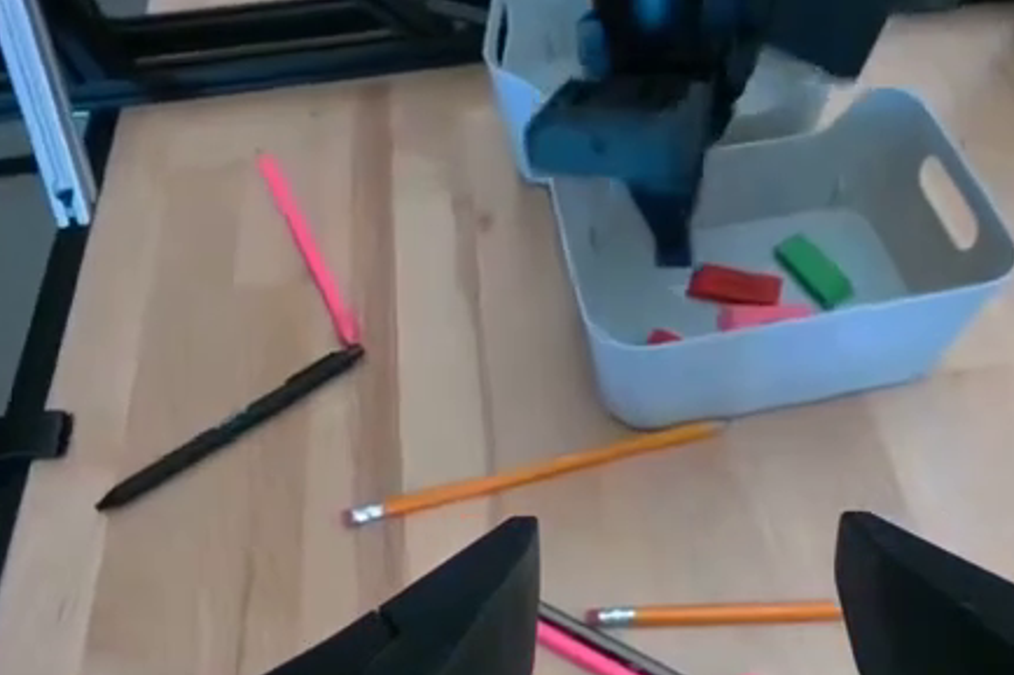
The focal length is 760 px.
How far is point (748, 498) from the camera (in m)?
0.356
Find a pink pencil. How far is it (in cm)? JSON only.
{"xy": [559, 643], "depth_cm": 31.9}
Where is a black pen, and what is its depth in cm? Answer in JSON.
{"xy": [337, 363], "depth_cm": 39.3}
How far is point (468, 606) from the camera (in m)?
0.075
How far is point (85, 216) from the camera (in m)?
0.454
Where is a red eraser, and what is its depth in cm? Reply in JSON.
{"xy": [720, 283], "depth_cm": 41.4}
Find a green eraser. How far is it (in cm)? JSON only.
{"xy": [804, 260], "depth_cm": 41.9}
